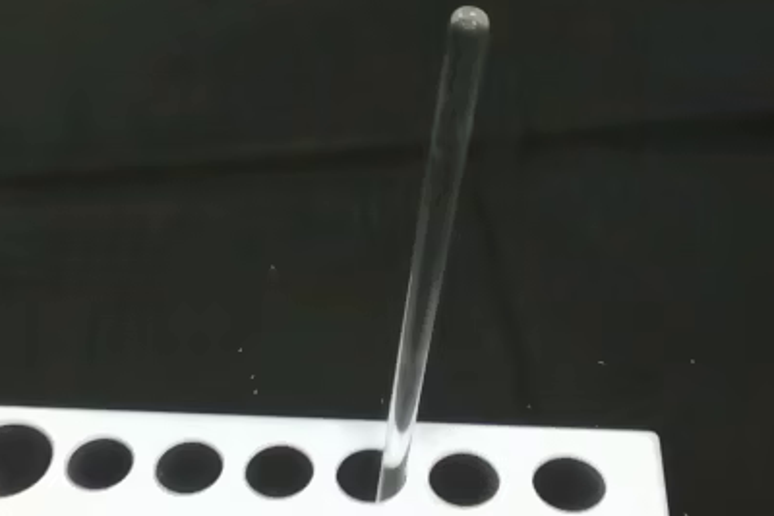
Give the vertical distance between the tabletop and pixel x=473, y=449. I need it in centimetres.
8.8 cm.
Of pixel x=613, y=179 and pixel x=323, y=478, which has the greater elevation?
Pixel x=323, y=478.
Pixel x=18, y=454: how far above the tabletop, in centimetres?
7.5 cm.
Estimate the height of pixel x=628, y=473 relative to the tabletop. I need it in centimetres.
8.8 cm.
